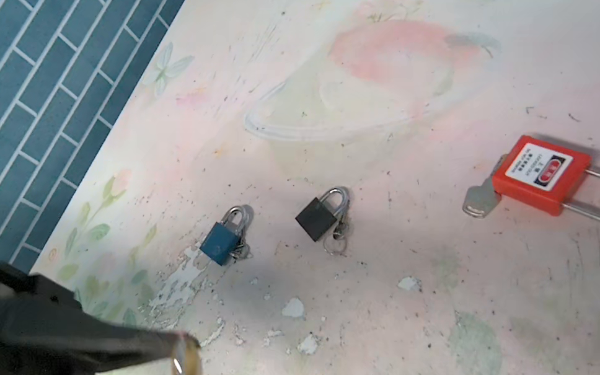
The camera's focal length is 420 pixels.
Of the spot at x=358, y=284 and the spot at x=62, y=78, which is a longer way from the camera? Return JSON.
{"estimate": "spot at x=62, y=78"}

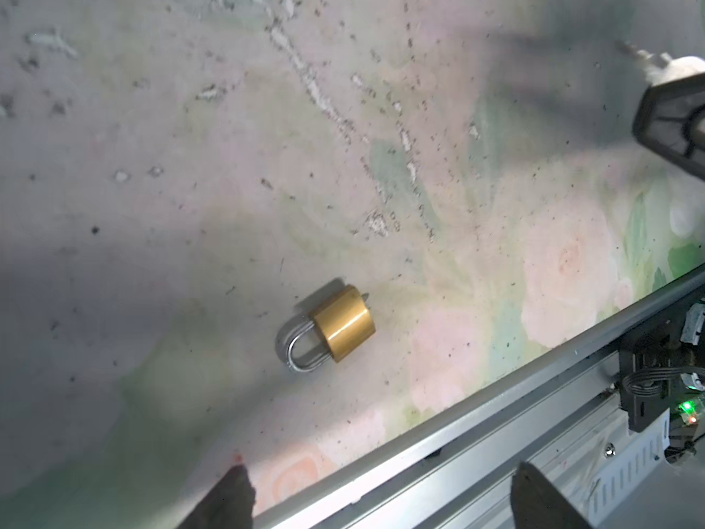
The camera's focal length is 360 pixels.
Of the spot at x=357, y=135 and the spot at x=467, y=471, which is a longer way from the camera? Return JSON.
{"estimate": "spot at x=467, y=471"}

